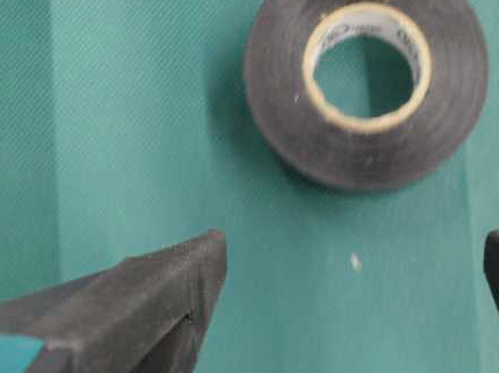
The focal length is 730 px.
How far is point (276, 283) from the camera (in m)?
0.218
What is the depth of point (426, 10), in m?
0.210
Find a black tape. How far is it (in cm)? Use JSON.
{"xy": [340, 157], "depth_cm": 20.6}
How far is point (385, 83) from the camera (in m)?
0.227
